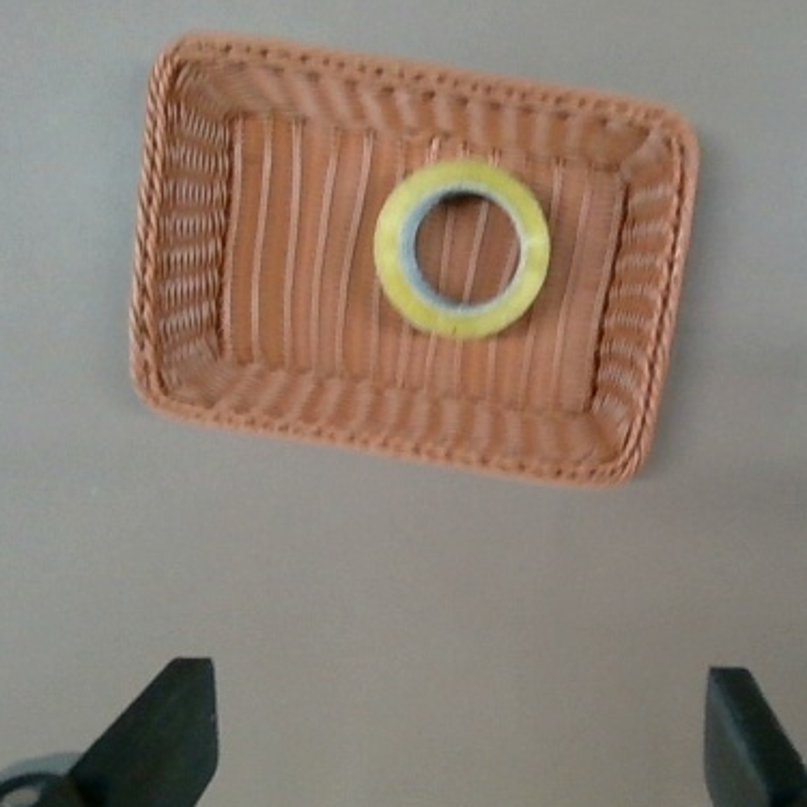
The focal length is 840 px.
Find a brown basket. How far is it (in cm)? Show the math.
Position in the image: (280, 145)
Endpoints: (141, 213), (675, 304)
Span in pixels = sqrt((675 - 141)^2 + (304 - 213)^2) = 542 px
True span ≈ 34.4 cm
Depth = focal length * true span / span in pixels = 840 * 34.4 / 542 = 53.3 cm
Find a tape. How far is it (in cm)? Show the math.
Position in the image: (429, 310)
Endpoints: (462, 160), (462, 336)
Span in pixels = 336 - 160 = 176 px
True span ≈ 11.1 cm
Depth = focal length * true span / span in pixels = 840 * 11.1 / 176 = 53.0 cm
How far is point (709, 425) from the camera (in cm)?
60.5
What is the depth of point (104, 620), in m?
0.641
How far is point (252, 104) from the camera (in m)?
0.558
